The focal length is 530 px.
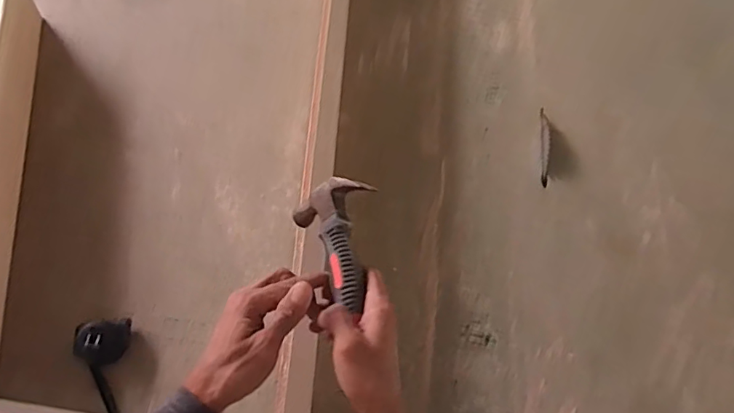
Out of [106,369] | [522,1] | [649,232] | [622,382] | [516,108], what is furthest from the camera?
[522,1]

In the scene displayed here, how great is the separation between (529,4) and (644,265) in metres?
0.530

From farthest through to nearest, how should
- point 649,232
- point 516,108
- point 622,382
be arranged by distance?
point 516,108, point 649,232, point 622,382

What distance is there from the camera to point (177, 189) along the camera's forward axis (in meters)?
0.806

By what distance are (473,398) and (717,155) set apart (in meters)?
0.588

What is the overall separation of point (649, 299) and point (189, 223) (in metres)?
0.673

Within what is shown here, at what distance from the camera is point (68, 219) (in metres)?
0.748

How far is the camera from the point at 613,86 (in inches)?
38.80

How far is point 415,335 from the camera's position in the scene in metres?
0.719

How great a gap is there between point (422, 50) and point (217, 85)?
369 mm

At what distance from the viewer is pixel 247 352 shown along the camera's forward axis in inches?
16.65

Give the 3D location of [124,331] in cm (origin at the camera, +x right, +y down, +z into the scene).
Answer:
(-32.5, 16.6, 66.9)

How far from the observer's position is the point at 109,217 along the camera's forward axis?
75.9 centimetres

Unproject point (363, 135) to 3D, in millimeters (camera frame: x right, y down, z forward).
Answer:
(-10, -112, 876)

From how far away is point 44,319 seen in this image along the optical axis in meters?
0.682

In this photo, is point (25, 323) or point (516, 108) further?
point (516, 108)

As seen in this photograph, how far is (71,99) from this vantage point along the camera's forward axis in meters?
0.851

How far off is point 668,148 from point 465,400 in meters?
0.545

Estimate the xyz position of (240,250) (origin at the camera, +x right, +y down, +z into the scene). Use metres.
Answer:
(-0.187, 0.064, 0.760)

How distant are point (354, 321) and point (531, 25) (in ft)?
2.543

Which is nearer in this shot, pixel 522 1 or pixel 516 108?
pixel 516 108

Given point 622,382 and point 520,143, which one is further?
point 520,143

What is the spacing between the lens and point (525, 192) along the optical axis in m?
0.858
